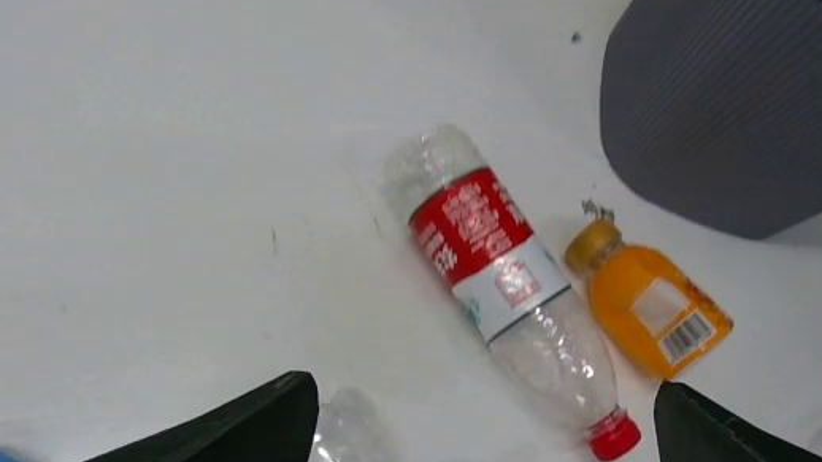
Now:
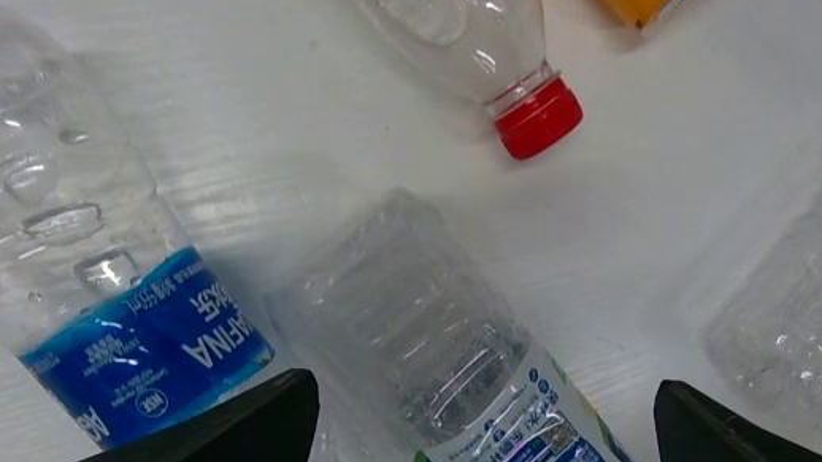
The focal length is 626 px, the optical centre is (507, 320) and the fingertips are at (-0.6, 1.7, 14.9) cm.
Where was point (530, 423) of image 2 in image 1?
out of view
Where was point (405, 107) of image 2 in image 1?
[524, 427]
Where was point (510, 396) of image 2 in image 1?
out of view
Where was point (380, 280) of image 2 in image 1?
out of view
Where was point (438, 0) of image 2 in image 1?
[554, 369]
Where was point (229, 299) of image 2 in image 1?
out of view
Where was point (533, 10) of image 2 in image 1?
[609, 375]
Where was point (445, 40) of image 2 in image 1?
[558, 391]
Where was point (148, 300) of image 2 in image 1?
out of view
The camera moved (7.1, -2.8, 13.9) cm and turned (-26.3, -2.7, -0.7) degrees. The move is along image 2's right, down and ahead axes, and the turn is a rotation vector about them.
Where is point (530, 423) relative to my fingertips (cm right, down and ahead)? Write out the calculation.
Same point in image 1: out of view, so can't triangulate
Depth ≈ 20.6 cm
Right of the camera = (x − centre x) × depth ÷ focal length = (530 − 507) × 20.6 ÷ 626 = 0.8 cm
Down from the camera = (y − centre y) × depth ÷ focal length = (423 − 320) × 20.6 ÷ 626 = 3.4 cm
Offset = (right, down, depth) − fingertips = (0.8, 3.4, 20.6) − (-0.6, 1.7, 14.9) = (1.4, 1.7, 5.7) cm
Between the fingers? no
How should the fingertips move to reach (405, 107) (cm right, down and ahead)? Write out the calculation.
Same point in image 1: (524, 427)
Lens distortion: small
Corrected for the turn = (524, 427) rotated by (26.3, 2.7, 0.7) degrees = (555, 134)
Disparity in x = 555 − 405 = 150 px
Pixels from centre = 555 − 507 = 48 px
Depth = (focal length × move right − pixels from centre × move ahead) ÷ disparity = (626 × 7.1 − 48 × 13.9) ÷ 150 = (4444.6 − 667.2) ÷ 150 = 3777.4 ÷ 150 = 25.2 cm
Right of the camera = (x − centre x) × depth ÷ focal length = (405 − 507) × 25.2 ÷ 626 = -4.1 cm
Down from the camera = (y − centre y) × depth ÷ focal length = (107 − 320) × 25.2 ÷ 626 = -8.6 cm
Offset = (right, down, depth) − fingertips = (-4.1, -8.6, 25.2) − (-0.6, 1.7, 14.9) = (-3.5, -10.3, 10.3) cm
Between the fingers? no
